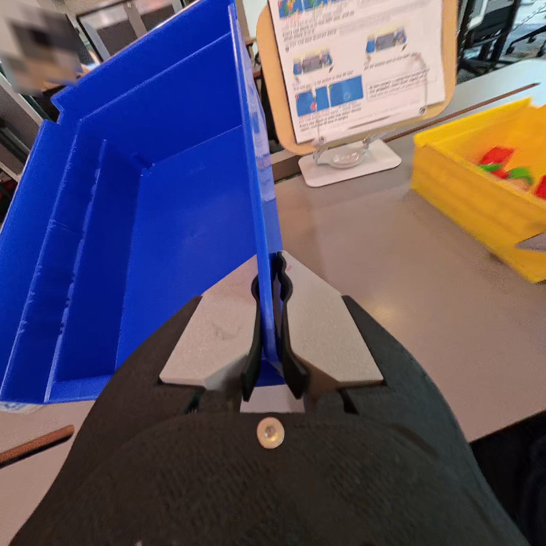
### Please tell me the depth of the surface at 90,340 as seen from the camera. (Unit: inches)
Approximately 8.2 inches.

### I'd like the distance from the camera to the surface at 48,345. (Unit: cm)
Approximately 18.1 centimeters.

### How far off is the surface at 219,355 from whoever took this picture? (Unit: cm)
Approximately 7.1 centimeters.

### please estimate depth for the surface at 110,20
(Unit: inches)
Approximately 21.9 inches.

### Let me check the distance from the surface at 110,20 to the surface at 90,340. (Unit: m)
Approximately 0.791 meters.

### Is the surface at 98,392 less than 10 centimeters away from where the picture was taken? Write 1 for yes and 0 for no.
0

